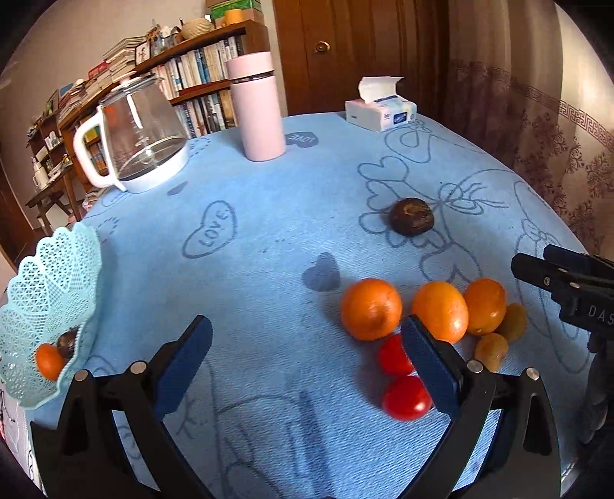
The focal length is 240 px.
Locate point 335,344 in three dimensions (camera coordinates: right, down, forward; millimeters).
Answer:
(20, 60, 143)

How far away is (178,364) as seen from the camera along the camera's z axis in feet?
0.238

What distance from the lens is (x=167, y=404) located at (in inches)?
2.32

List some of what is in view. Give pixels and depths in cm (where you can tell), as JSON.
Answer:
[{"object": "glass kettle", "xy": [142, 150]}, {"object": "dark round fruit", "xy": [67, 340]}, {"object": "table", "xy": [269, 215], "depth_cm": 23.6}, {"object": "dark brown fruit", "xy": [411, 216], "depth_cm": 19.2}, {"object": "basket", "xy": [46, 292]}, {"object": "pink flask", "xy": [257, 108], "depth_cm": 26.9}]

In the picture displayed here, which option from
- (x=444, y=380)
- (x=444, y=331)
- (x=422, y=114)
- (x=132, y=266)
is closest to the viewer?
(x=444, y=380)

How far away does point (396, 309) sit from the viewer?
0.129m

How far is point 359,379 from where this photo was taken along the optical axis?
12.5 centimetres

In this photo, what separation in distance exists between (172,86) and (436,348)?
1325 mm

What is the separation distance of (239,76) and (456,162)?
334 mm

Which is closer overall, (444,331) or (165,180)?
(444,331)

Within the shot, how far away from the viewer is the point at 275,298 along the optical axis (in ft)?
0.562

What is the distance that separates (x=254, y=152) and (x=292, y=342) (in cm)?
27.6

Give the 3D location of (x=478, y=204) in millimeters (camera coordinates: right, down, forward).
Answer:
(209, -56, 224)

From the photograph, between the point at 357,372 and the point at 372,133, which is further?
the point at 372,133

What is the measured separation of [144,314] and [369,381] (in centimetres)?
18.3

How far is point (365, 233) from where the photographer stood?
8.18 inches

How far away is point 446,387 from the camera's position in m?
0.061

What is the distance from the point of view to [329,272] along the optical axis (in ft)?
0.599
